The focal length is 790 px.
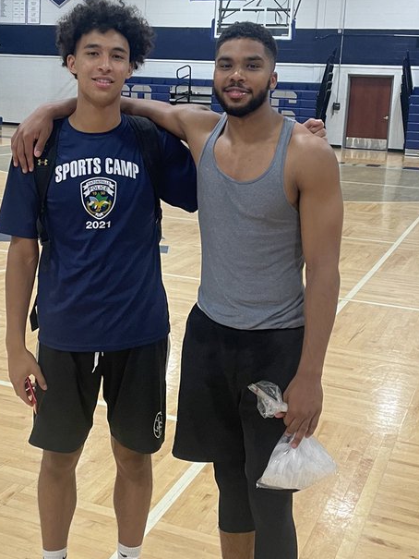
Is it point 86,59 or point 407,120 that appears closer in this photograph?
point 86,59

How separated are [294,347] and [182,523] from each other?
120cm

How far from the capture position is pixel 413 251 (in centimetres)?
797

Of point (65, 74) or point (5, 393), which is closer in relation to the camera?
point (5, 393)

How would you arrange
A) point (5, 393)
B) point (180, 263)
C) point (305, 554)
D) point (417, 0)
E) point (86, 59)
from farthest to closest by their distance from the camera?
point (417, 0) > point (180, 263) > point (5, 393) > point (305, 554) > point (86, 59)

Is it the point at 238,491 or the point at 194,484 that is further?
the point at 194,484

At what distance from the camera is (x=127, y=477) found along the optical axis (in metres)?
2.23

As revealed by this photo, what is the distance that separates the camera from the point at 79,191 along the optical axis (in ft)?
6.65

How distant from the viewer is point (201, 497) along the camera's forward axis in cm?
311

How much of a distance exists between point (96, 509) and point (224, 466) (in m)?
1.01

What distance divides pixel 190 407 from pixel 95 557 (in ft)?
2.87

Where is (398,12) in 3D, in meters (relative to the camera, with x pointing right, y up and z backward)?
(4.87, 6.89, -20.14)

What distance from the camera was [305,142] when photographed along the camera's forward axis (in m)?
1.84

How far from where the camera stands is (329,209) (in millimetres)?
1818

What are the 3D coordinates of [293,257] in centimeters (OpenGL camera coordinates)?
(20, 6, -195)

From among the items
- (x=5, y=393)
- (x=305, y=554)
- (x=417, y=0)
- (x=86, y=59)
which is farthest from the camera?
(x=417, y=0)

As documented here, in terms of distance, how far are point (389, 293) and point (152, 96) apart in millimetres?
16902

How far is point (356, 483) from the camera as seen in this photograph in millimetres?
3280

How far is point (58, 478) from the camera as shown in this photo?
2.20 meters

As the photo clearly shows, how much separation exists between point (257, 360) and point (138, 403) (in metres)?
0.36

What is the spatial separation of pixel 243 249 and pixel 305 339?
26 centimetres

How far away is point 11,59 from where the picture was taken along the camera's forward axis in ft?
77.6

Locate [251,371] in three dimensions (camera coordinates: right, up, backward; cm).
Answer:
(10, -22, -199)
